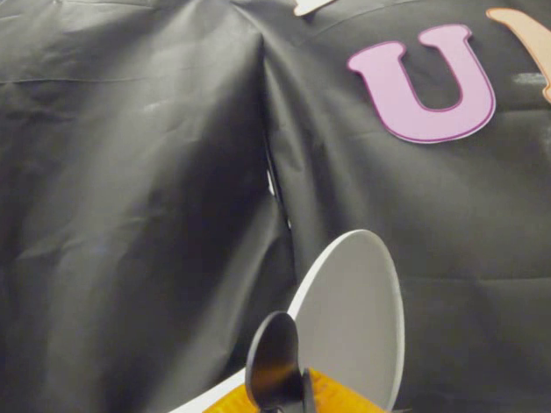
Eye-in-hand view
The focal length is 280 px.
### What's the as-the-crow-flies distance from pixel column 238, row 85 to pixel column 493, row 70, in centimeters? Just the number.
53.1

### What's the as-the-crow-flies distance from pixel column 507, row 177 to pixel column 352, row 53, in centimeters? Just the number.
45.5

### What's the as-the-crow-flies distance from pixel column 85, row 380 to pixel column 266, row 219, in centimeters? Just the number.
43.6

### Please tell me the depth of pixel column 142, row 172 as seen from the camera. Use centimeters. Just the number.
38.0

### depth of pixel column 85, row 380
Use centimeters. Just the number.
24.6

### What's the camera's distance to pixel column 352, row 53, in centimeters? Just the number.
55.4

